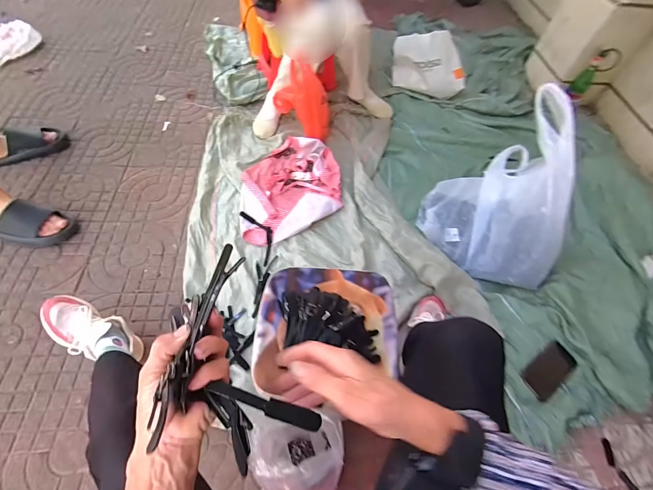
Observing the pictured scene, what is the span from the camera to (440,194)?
3.476ft

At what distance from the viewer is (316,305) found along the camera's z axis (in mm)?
600

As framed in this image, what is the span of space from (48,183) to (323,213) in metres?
0.975

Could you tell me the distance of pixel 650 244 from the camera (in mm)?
1092

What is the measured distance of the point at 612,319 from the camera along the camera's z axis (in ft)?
3.090

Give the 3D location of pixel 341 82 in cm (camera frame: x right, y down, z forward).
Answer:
(7.6, -80.7, 162.5)

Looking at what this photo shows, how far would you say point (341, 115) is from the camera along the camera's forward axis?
4.662 feet

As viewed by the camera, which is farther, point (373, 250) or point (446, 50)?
point (446, 50)

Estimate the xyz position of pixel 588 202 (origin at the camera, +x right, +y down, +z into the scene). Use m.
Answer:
(0.929, -0.152, 1.161)

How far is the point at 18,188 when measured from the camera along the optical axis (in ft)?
3.683

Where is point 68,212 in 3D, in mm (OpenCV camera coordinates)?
(-840, -106, 1066)

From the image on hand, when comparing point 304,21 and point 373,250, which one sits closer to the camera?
point 373,250

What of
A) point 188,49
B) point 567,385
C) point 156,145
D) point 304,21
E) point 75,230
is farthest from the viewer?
point 188,49

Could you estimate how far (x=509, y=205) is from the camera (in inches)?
39.22

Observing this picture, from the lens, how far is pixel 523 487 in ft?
0.833

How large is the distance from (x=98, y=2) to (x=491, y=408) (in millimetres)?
2717

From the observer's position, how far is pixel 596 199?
3.791 ft

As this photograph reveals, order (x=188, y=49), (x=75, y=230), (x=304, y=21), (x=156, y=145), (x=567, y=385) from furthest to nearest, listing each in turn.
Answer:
(x=188, y=49) → (x=156, y=145) → (x=304, y=21) → (x=75, y=230) → (x=567, y=385)

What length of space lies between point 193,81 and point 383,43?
1016mm

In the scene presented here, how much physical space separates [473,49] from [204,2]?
164.8 centimetres

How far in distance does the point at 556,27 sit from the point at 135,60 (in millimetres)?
2020

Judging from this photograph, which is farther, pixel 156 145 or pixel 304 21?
pixel 156 145

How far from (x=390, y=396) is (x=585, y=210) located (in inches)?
49.06
